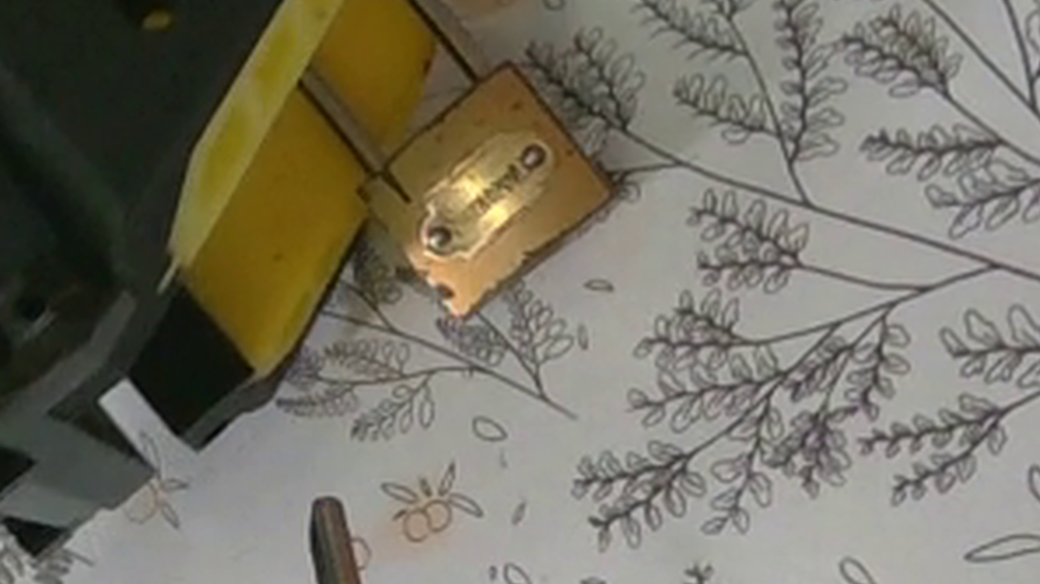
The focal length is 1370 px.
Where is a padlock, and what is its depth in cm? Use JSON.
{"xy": [481, 197], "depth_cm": 20.6}
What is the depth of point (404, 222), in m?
0.211
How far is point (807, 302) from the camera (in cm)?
18.4
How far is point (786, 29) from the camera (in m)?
0.194
